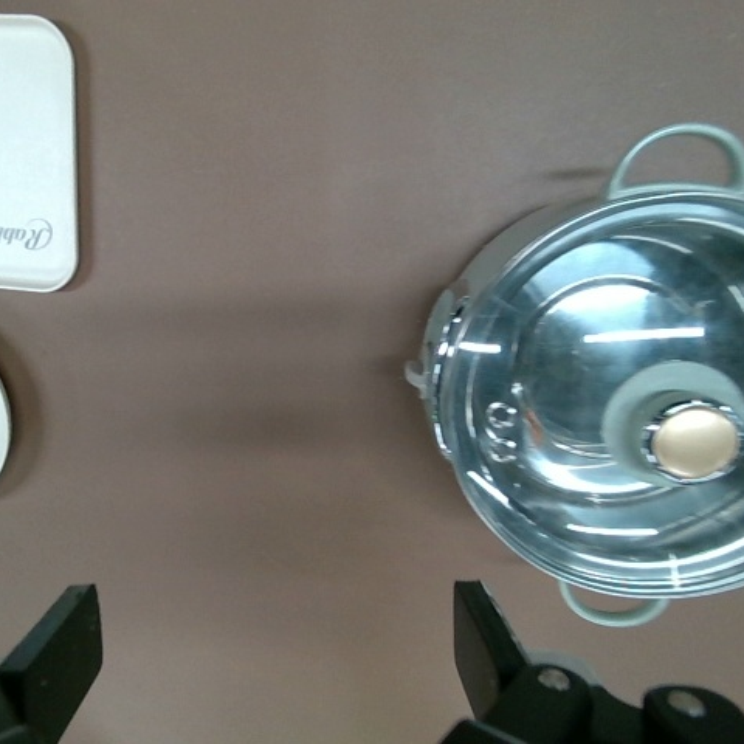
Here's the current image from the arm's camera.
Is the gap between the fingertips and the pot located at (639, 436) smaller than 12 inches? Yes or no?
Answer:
yes
